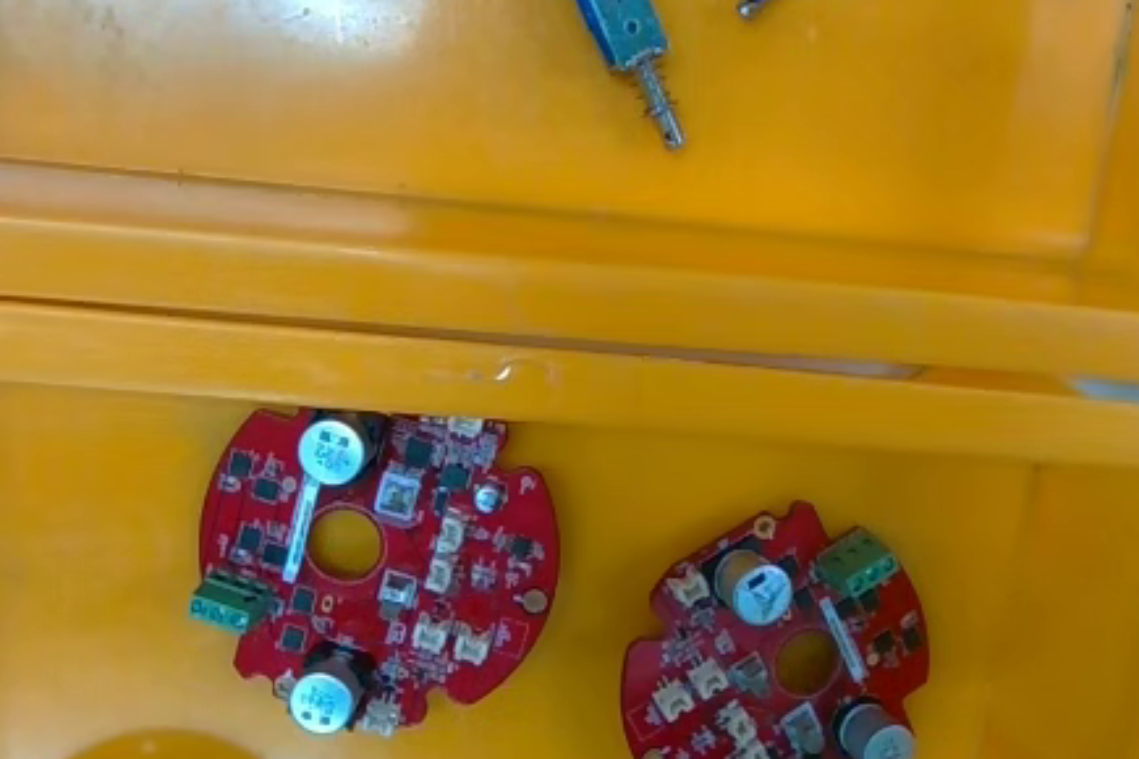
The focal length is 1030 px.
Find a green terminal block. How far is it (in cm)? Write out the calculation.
Pixel: (857, 561)
Edges: (833, 588), (879, 542)
Apparent span = sqrt((879 - 833)^2 + (588 - 542)^2) = 65 px
Physical span: about 1.8 cm
Distance = focal length * physical span / apparent span = 1030 * 1.8 / 65 = 28.5 cm
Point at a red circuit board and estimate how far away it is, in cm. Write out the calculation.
Pixel: (679, 707)
Edges: (633, 757), (913, 592)
Apparent span = sqrt((913 - 633)^2 + (757 - 592)^2) = 325 px
Physical span: about 9.0 cm
Distance = focal length * physical span / apparent span = 1030 * 9.0 / 325 = 28.5 cm
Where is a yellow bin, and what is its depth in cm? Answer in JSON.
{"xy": [1087, 613], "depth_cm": 26.4}
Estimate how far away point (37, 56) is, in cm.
23.3
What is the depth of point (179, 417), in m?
0.26
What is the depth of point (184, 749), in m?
0.27
